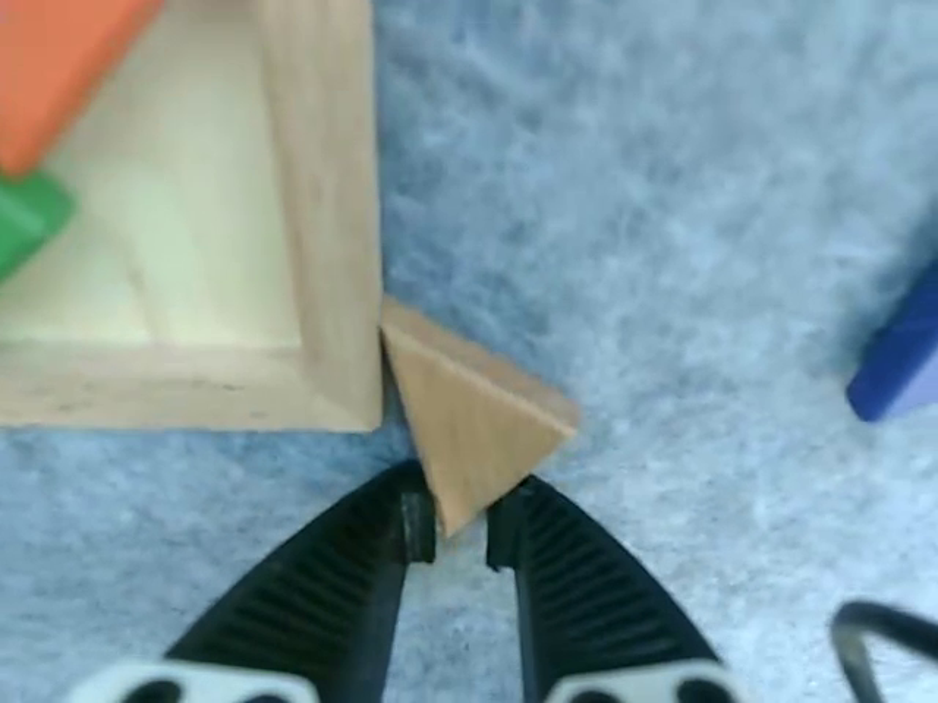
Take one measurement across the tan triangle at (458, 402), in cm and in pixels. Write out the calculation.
Actual span ~ 2.0 cm
Edges: (407, 419), (536, 377)
Apparent span = sqrt((536 - 407)**2 + (419 - 377)**2) = 136 px
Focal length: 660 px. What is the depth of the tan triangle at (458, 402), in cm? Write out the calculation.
Distance = focal length * actual span / apparent span = 660 * 2.0 / 136 = 9.7 cm
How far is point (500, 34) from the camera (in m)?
0.07
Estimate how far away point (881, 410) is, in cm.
9.7
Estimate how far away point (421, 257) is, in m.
0.09
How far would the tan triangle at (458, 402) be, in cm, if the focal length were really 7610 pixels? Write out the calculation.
Distance = focal length * actual span / apparent span = 7610 * 2.0 / 136 = 111.9 cm
